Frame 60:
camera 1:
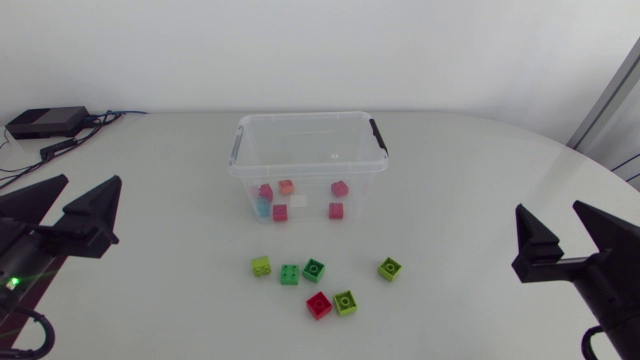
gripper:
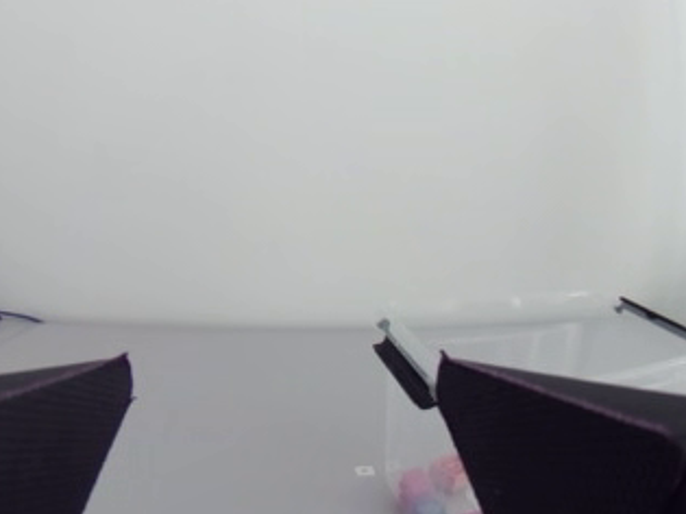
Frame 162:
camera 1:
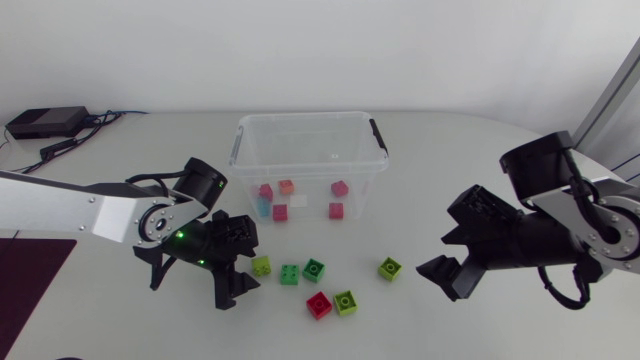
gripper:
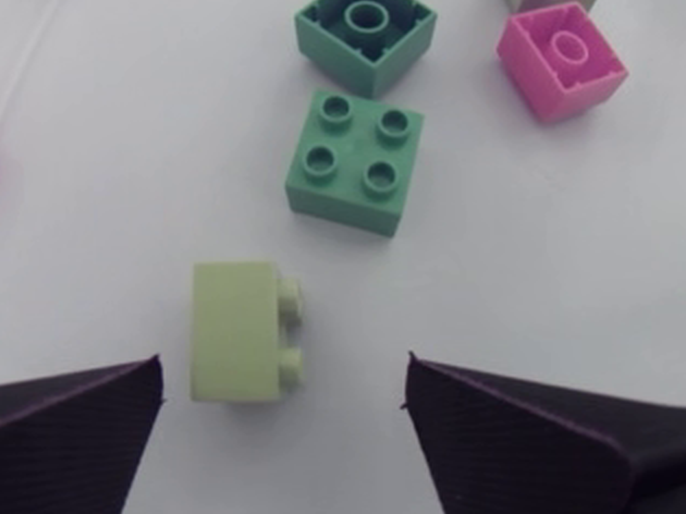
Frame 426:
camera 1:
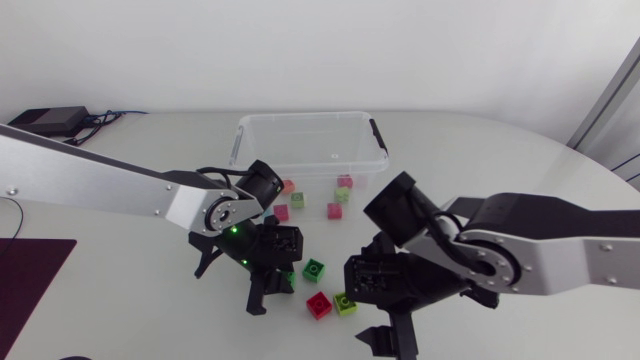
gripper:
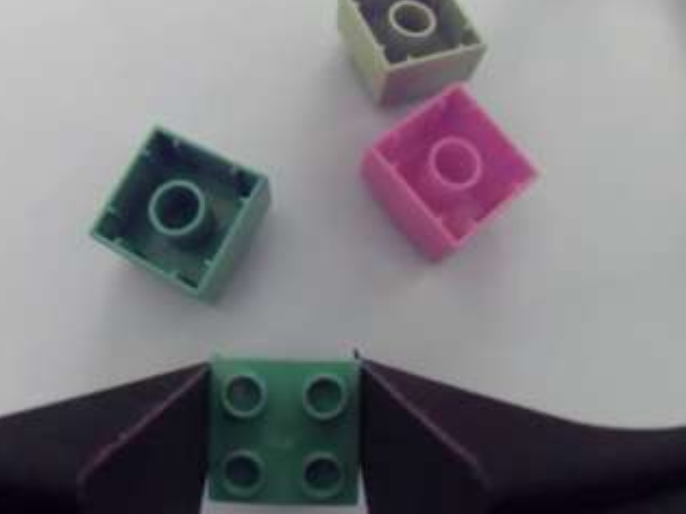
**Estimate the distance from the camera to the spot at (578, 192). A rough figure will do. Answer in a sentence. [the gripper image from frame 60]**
The spot at (578, 192) lies at roughly 88 centimeters from the camera.

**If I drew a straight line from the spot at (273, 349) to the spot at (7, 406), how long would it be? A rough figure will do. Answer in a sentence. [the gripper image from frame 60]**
The distance from the spot at (273, 349) to the spot at (7, 406) is 68 centimeters.

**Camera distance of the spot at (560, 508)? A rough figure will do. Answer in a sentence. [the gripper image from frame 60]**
Measured from the camera, the spot at (560, 508) is 7 centimeters away.

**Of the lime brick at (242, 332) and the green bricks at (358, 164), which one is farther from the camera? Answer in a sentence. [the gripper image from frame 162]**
Between the green bricks at (358, 164) and the lime brick at (242, 332), the more distant from the lens is the green bricks.

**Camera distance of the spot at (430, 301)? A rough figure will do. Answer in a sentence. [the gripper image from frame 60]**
The z-distance from the camera to the spot at (430, 301) is 86 centimeters.

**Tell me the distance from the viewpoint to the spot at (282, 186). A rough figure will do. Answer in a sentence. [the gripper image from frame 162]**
The z-distance from the camera to the spot at (282, 186) is 14 centimeters.

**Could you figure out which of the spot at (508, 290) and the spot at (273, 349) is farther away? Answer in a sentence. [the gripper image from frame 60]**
Of the spot at (508, 290) and the spot at (273, 349), the one with the larger depth is the spot at (508, 290).

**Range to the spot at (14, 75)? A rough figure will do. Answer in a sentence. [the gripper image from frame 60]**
From the lens, the spot at (14, 75) is about 63 centimeters away.

